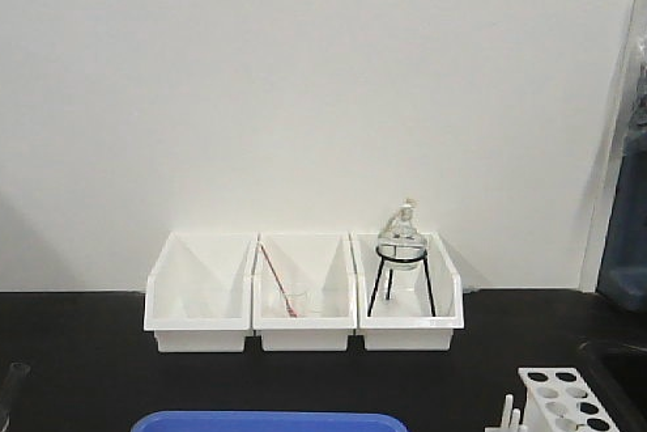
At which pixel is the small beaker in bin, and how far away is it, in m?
(289, 301), 1.074 m
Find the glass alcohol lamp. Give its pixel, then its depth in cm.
(401, 246), 101.6 cm
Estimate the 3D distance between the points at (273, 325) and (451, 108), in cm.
45.7
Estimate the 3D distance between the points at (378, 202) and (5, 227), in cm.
65.1
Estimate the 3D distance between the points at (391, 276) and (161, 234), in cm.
41.0
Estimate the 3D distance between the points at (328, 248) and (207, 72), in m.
0.352
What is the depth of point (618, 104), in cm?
103.2
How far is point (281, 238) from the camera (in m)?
1.125
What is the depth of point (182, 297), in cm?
113.2
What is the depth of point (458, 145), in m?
1.067
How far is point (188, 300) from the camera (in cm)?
112.2
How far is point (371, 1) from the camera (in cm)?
97.9
